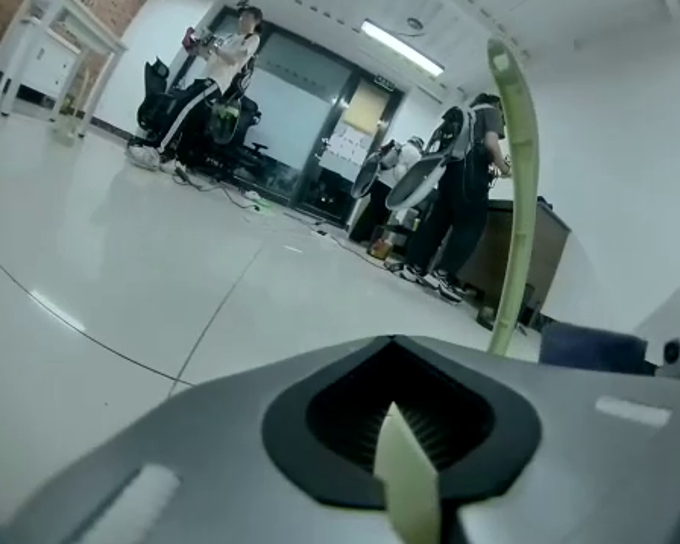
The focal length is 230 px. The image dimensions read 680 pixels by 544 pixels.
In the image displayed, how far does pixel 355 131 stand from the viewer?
311.7 cm

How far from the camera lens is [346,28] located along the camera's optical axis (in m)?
2.198

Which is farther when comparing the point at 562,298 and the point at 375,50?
the point at 375,50

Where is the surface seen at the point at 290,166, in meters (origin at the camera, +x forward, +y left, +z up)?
(3.169, 0.773, 1.527)

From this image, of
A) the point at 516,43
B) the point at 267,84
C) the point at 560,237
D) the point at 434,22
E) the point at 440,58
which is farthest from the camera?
the point at 267,84

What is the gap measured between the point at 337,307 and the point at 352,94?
3.668 m

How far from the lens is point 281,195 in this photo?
326.4 cm

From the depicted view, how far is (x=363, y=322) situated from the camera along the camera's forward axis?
59.1cm

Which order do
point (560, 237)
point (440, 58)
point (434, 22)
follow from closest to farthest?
point (560, 237) → point (434, 22) → point (440, 58)

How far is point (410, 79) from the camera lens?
2.695 meters

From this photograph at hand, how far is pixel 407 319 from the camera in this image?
2.361 ft

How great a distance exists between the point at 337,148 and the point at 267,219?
229.4 centimetres

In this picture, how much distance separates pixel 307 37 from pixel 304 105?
1243mm

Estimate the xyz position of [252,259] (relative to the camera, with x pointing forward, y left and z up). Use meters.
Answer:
(0.706, 0.269, 0.035)

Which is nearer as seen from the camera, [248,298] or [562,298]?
[248,298]

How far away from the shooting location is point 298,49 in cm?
261.8

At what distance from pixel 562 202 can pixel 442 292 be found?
1178 mm

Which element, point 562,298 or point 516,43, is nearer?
point 562,298

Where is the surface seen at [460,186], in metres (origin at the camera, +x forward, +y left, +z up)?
(1.203, -0.733, 0.514)

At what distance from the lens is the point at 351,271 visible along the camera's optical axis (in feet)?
3.569

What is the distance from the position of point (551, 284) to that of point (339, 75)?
392.2 centimetres

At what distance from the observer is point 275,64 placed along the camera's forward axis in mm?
2661

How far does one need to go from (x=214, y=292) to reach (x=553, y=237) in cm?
168.4
